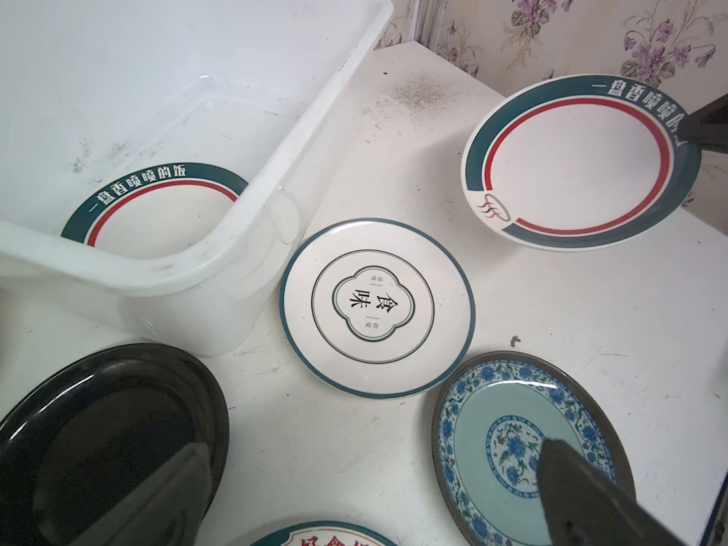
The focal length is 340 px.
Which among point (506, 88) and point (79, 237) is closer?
point (79, 237)

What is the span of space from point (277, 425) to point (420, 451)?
110 millimetres

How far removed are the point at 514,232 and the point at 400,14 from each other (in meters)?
0.618

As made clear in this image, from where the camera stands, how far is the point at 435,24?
0.716 meters

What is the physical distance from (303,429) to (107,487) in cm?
12.7

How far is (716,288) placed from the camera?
381mm

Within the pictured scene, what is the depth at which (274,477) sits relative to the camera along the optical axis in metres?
0.245

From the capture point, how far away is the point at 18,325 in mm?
292

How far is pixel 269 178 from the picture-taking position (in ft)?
0.656

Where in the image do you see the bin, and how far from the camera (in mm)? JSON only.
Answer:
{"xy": [191, 305], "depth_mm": 207}

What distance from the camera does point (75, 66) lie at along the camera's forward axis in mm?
359

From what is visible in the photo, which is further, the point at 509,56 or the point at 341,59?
the point at 509,56

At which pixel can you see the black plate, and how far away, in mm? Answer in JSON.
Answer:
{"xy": [81, 451], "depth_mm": 240}

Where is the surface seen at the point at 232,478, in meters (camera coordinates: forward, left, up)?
(0.243, 0.091, -0.133)

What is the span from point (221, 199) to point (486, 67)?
0.598 meters

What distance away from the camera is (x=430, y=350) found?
0.307m

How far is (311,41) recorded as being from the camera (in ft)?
1.462

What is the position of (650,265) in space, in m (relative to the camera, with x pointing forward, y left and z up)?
(0.392, -0.341, 0.008)
